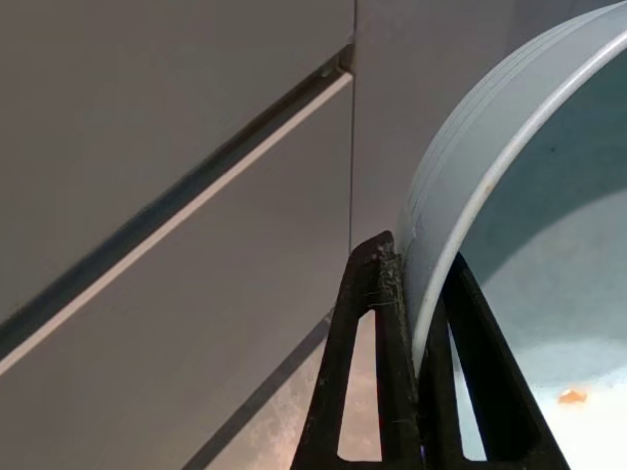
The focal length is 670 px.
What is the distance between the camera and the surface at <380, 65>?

552 mm

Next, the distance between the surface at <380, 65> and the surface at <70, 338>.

322 mm

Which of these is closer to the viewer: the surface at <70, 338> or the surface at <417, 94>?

the surface at <70, 338>

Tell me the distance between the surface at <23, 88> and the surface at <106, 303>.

159 mm

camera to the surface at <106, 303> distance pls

417 mm

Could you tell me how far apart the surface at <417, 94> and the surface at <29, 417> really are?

434 mm

